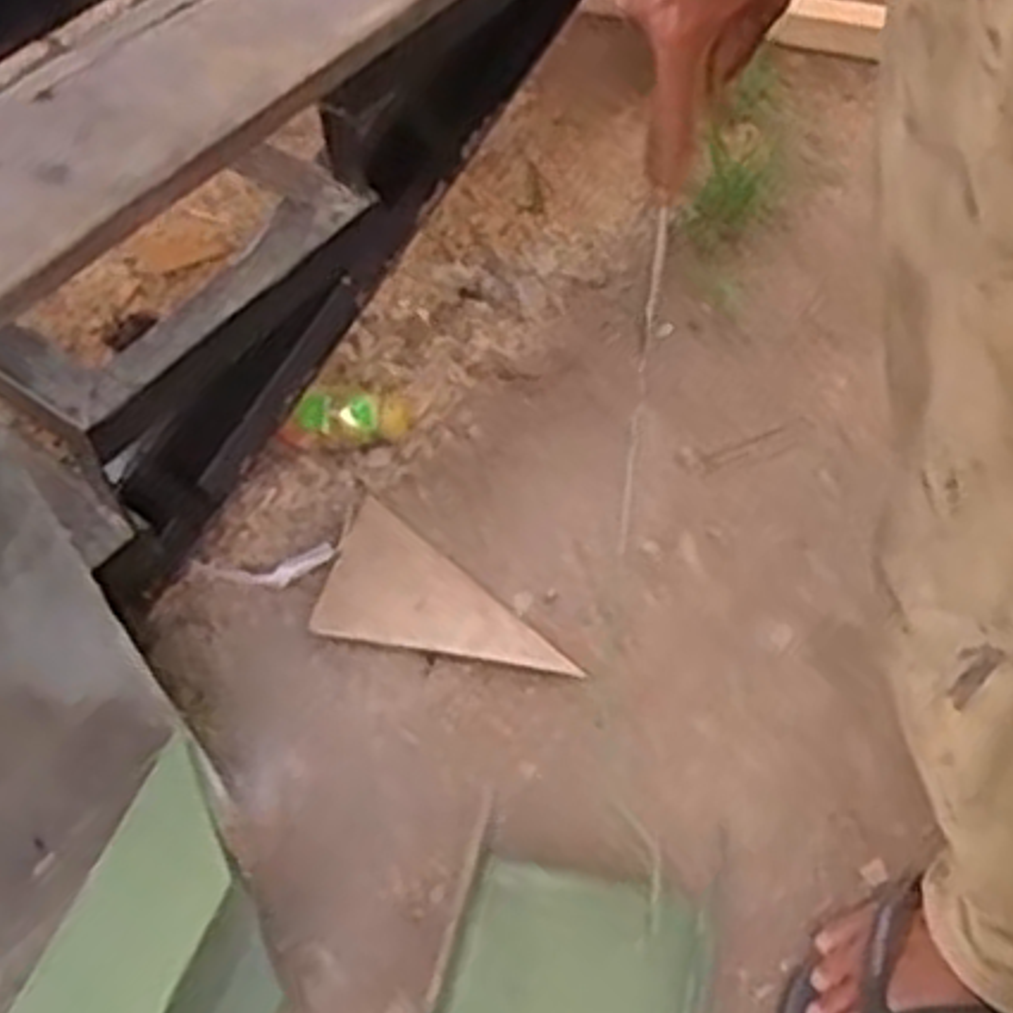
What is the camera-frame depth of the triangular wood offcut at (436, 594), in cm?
121.1
